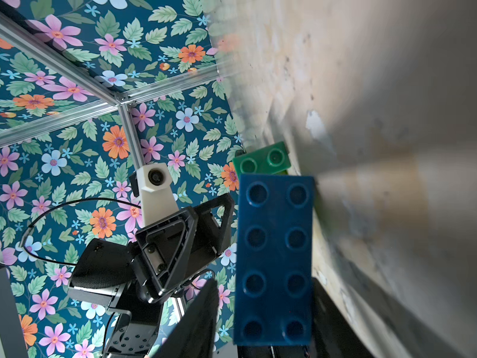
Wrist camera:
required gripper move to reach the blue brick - Right 0.6 centimeters, up 2.8 centimeters, back 0.4 centimeters
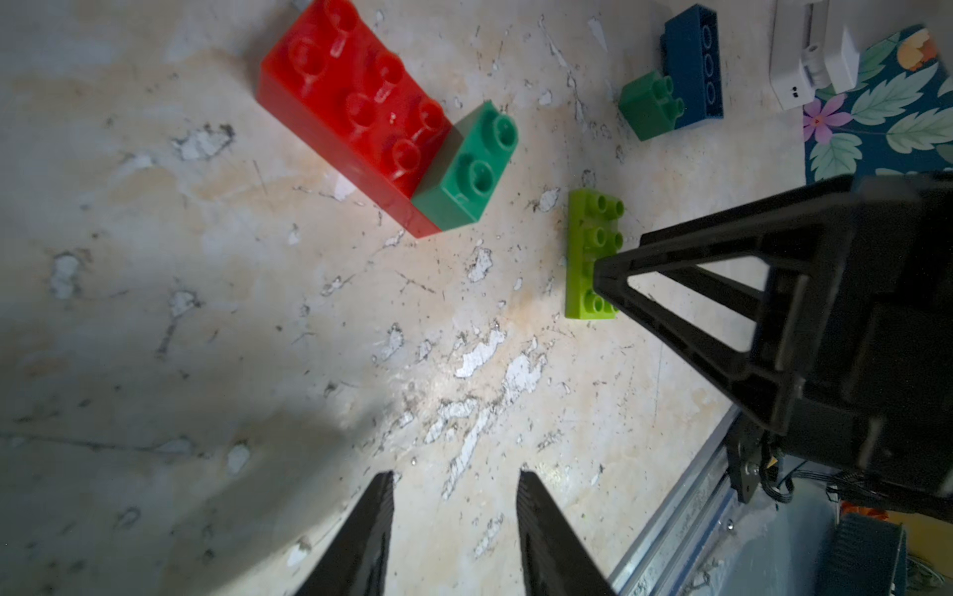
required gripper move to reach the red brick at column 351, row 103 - Left 3.0 centimeters, up 9.2 centimeters, forward 4.3 centimeters
